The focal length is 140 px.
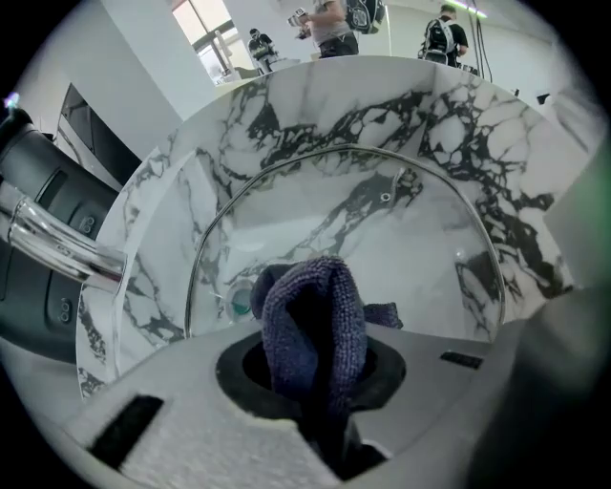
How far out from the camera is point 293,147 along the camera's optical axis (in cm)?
18.2

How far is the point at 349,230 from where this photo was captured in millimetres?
181

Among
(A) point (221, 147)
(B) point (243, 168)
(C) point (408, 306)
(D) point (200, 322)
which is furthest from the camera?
(B) point (243, 168)

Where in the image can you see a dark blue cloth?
(315, 320)

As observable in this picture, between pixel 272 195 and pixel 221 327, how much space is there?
22.5cm

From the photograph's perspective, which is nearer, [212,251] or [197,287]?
[197,287]

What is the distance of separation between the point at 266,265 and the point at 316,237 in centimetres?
7.8

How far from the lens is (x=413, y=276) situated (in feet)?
0.444

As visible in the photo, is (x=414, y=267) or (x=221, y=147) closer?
(x=414, y=267)

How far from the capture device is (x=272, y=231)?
0.703ft

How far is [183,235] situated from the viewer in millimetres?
143

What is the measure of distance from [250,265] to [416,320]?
21.7 centimetres

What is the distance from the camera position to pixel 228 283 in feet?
0.650

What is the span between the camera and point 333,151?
0.185 metres

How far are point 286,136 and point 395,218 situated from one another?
7.10 inches

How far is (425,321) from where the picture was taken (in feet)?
0.370

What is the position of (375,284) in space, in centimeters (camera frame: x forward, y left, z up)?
(14.6, -7.6, -4.4)

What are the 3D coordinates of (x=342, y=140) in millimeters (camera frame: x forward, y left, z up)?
(169, -50, 141)
